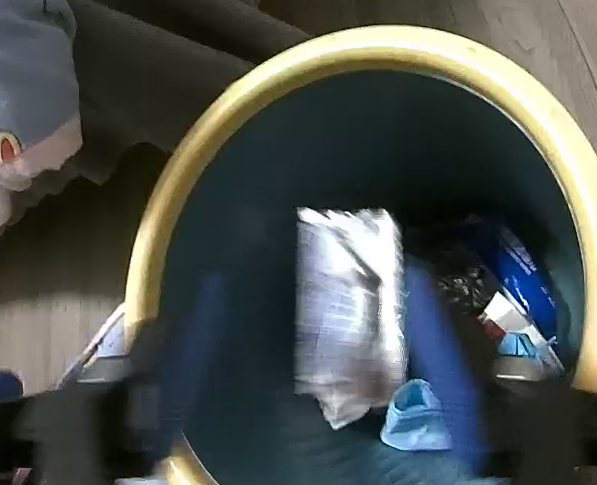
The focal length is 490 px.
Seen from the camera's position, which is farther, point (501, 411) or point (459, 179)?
point (459, 179)

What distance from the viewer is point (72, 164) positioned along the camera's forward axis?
1.630 ft

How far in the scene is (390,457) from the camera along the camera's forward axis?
0.318 meters

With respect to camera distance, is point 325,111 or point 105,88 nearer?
point 325,111

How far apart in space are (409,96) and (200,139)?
0.398 ft

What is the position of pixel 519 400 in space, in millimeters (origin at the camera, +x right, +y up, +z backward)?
(36, -27, -72)

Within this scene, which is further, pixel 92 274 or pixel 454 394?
pixel 92 274

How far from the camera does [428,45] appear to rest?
0.638ft

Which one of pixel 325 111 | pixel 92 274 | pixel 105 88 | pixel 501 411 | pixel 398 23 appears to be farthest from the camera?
pixel 92 274

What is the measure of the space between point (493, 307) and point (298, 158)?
6.85 inches

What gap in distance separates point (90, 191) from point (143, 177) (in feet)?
0.545

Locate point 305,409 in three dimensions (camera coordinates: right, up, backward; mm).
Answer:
(4, -121, -335)

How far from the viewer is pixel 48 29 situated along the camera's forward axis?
23.1 centimetres

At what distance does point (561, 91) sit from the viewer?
0.401 m

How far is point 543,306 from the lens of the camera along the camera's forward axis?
34.9 cm

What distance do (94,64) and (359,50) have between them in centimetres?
23.4

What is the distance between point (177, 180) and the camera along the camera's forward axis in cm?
28.0

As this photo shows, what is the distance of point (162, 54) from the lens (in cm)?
36.2

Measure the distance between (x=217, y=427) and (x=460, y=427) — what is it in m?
0.232

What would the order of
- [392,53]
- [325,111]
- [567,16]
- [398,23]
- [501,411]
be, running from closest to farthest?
[501,411] < [392,53] < [325,111] < [567,16] < [398,23]

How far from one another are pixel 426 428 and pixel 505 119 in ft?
0.770

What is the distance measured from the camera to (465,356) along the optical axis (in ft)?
0.280

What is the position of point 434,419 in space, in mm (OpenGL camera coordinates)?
(96, -131, -325)
